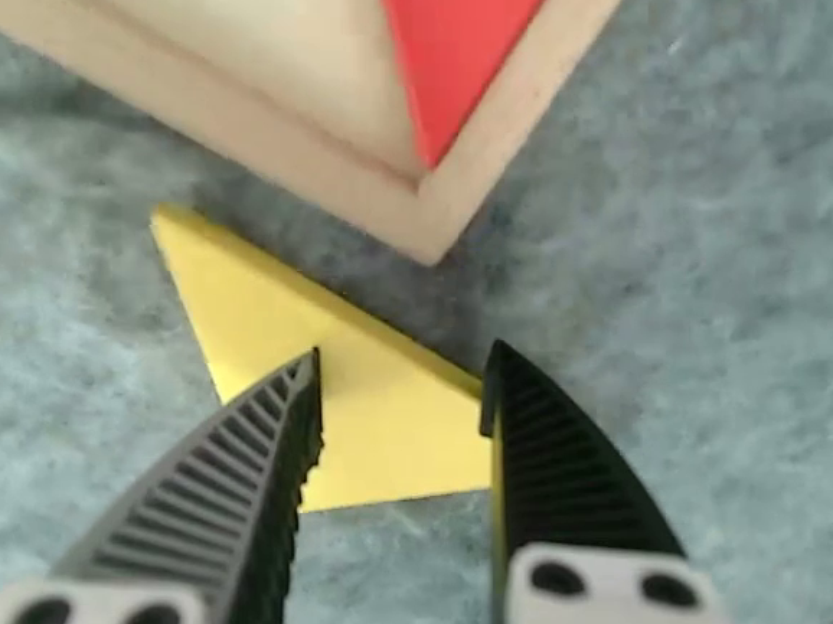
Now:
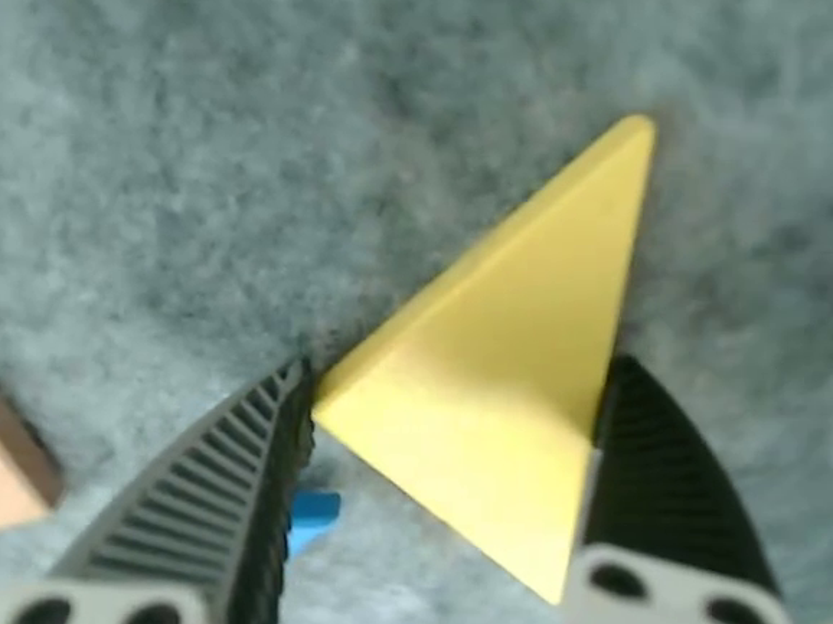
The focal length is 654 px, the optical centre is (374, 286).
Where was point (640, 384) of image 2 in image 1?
on the gripper
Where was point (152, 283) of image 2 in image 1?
out of view
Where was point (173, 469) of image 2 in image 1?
on the gripper
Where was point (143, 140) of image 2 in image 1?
out of view
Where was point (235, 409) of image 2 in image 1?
on the gripper
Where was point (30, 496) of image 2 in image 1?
out of view
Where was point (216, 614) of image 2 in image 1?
on the gripper
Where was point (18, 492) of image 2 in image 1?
out of view
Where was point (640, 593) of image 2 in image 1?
on the gripper
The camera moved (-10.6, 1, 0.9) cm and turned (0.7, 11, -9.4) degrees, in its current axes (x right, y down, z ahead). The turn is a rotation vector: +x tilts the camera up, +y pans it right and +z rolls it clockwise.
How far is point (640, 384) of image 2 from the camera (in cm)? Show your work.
In image 1: it moves with the camera, so can't triangulate
Estimated depth ~ 10.5 cm
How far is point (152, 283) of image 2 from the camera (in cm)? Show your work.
In image 1: out of view, so can't triangulate
Estimated depth ~ 10.3 cm
